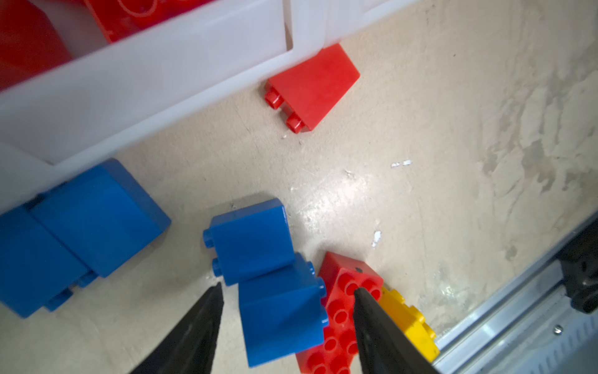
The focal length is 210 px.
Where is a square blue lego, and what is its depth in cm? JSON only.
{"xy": [283, 312], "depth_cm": 9.9}
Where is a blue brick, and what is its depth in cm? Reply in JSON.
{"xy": [248, 234], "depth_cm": 10.7}
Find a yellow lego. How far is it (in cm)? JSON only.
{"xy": [408, 317], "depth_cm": 12.3}
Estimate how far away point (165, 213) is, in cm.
11.0
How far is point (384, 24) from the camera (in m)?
0.12
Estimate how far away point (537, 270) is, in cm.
18.6
